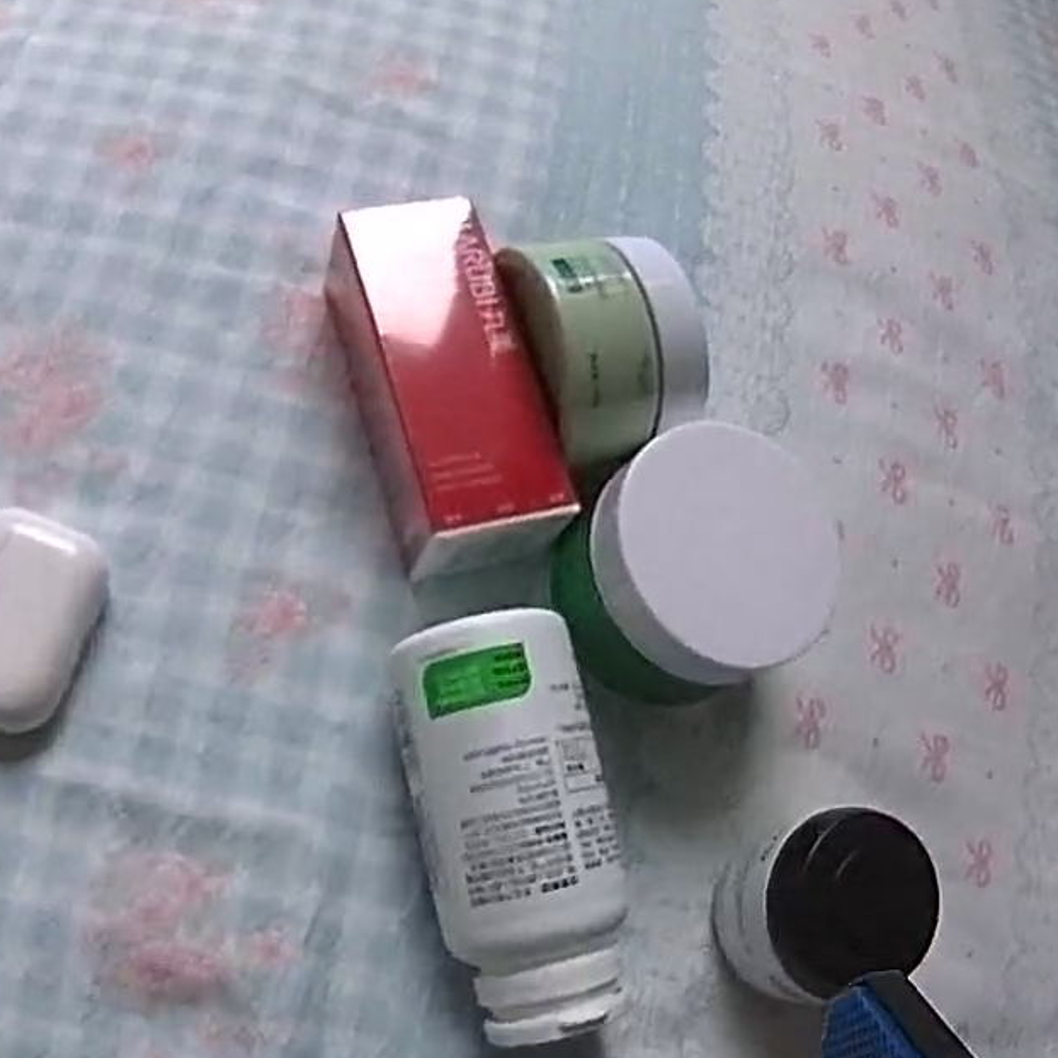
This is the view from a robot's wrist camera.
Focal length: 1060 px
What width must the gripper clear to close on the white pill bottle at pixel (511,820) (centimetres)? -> 5.1 cm wide.
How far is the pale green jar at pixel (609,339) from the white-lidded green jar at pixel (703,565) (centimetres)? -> Around 6.7 cm.
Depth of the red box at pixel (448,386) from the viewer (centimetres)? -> Looks like 28.7 cm.
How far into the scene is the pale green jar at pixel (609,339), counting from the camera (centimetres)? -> Roughly 27.4 cm.
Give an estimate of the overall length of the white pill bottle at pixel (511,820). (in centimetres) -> I'd put the white pill bottle at pixel (511,820) at 11.2 cm.
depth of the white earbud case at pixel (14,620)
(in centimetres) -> It's roughly 28.3 cm from the lens.
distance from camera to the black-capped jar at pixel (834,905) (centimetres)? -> Estimated at 26.9 cm.
